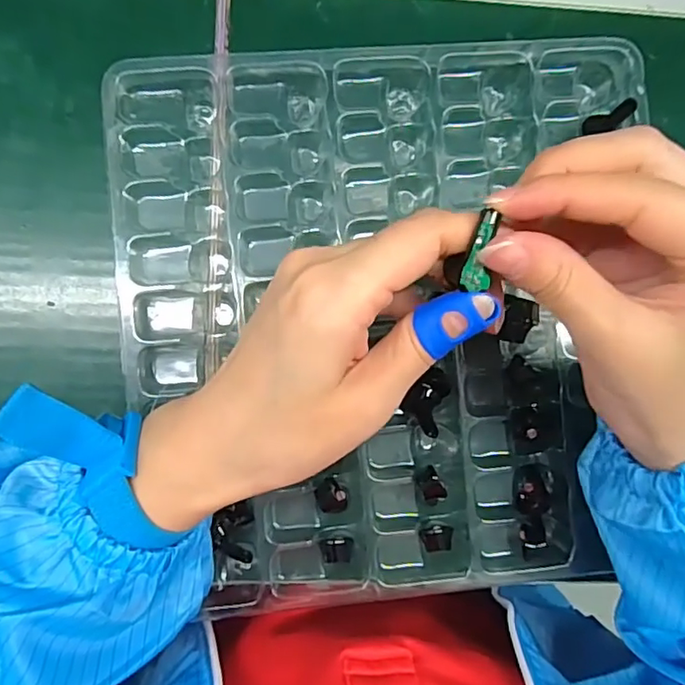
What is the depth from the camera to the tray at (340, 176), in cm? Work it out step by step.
Edge pixels: (373, 47), (373, 601)
Physical size across the line of sight ≈ 26.9 cm
Size in the image = 601 - 47 = 554 px
Focal length ≈ 550 px
Distance = focal length * physical size / size in the image = 550 * 26.9 / 554 = 26.7 cm
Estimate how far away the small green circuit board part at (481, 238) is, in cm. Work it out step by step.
Edge pixels: (486, 207), (473, 292)
Physical size across the line of sight ≈ 2.7 cm
Size in the image = sqrt((486 - 473)^2 + (292 - 207)^2) = 86 px
Distance = focal length * physical size / size in the image = 550 * 2.7 / 86 = 17.3 cm
